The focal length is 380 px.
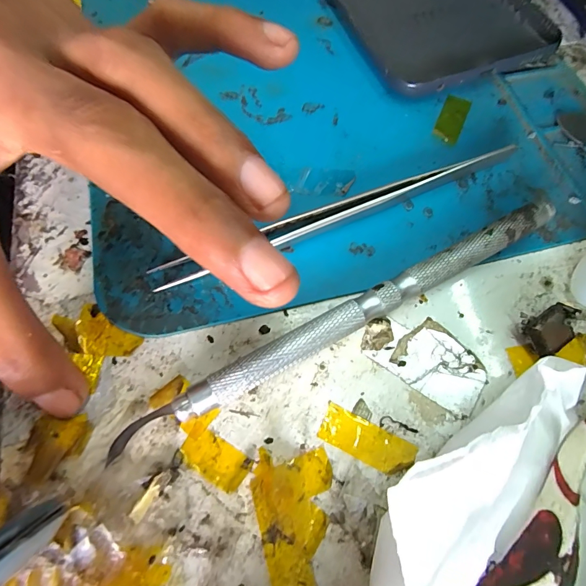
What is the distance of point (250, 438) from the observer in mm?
103

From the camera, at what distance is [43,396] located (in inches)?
3.77

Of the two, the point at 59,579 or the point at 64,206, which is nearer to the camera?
the point at 59,579

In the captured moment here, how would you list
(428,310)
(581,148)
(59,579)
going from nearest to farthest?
1. (59,579)
2. (428,310)
3. (581,148)

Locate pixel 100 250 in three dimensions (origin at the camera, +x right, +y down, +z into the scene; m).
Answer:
(-0.062, -0.014, 0.123)

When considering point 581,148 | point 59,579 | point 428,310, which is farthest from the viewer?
point 581,148

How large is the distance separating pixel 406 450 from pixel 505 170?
0.106m

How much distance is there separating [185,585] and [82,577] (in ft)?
0.077

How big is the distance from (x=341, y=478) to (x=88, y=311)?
8.7 centimetres

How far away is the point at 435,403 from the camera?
0.108m

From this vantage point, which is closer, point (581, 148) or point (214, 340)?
point (214, 340)

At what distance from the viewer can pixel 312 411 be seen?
4.18 inches

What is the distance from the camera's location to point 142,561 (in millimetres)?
90

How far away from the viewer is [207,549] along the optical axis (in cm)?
9.2

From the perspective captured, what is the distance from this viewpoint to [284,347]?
0.352ft

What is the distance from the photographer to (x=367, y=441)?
0.339 feet

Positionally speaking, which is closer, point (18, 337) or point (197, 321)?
point (18, 337)

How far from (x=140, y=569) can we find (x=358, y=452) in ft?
0.193

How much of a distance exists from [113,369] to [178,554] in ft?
0.165

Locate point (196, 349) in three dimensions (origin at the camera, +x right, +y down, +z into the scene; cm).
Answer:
(-2.8, 1.7, 11.2)

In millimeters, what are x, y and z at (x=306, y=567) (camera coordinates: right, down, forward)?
(3, 66, 92)

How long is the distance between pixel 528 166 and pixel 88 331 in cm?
16.1

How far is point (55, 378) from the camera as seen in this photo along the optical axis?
0.311ft
